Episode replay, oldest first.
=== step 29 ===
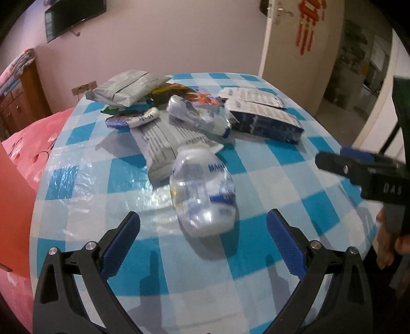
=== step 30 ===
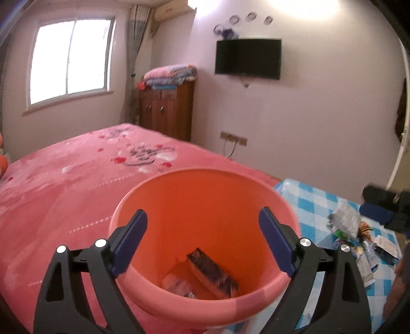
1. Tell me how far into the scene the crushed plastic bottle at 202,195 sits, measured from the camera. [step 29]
about 13.6 cm
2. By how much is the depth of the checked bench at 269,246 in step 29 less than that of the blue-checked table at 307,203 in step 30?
23.9 cm
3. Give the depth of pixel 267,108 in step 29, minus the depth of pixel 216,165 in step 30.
-51.0 cm
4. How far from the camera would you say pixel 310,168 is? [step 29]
about 20.3 cm
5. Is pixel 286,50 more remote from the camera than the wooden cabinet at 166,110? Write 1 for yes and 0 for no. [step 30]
0
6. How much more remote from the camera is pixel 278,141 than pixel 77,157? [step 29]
about 5.2 cm
